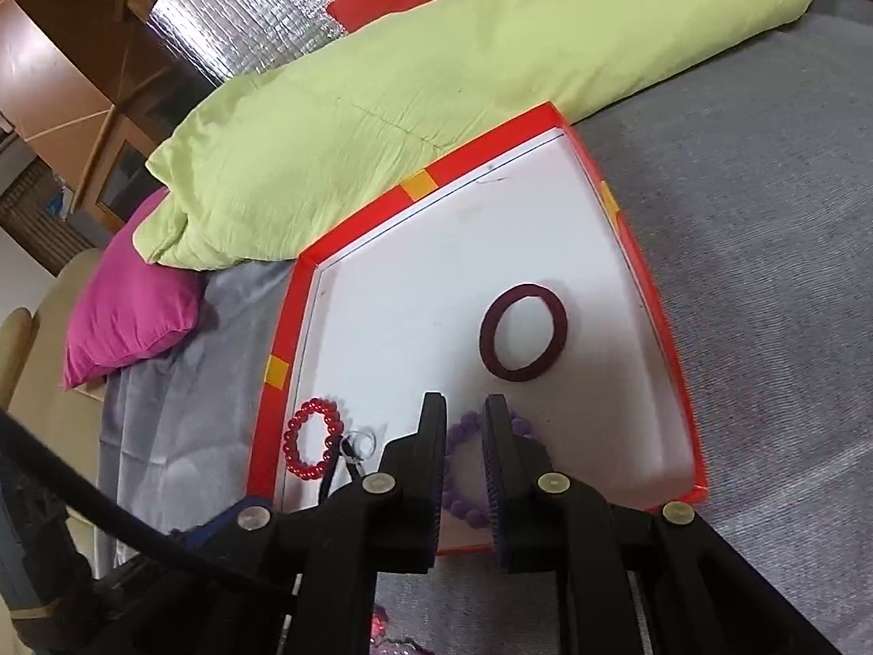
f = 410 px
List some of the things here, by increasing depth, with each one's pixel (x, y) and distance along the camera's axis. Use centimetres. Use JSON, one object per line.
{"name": "purple beaded bracelet", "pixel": [476, 515], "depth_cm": 15.9}
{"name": "maroon hair tie", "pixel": [491, 320], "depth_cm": 21.3}
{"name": "red beaded bracelet", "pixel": [327, 408], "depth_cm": 25.6}
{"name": "white tray with red border", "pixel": [386, 309], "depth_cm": 28.6}
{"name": "pink pillow", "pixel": [131, 310], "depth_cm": 50.0}

